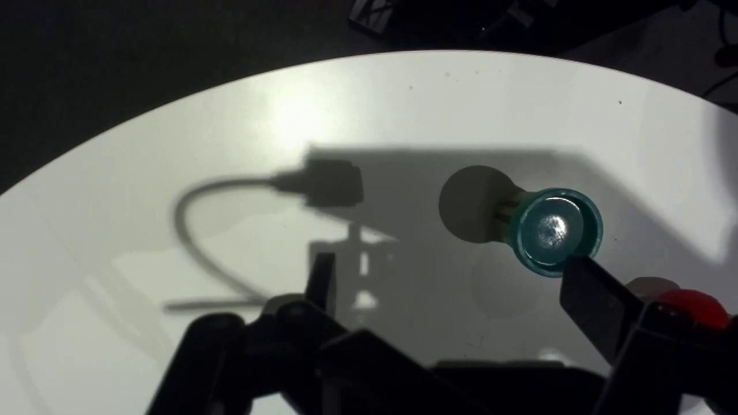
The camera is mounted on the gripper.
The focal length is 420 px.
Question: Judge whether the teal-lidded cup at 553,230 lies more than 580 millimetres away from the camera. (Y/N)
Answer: N

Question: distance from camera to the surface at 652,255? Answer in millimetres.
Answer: 301 millimetres

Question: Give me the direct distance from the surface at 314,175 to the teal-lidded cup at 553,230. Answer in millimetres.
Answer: 149 millimetres

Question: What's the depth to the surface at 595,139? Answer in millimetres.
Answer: 286 millimetres

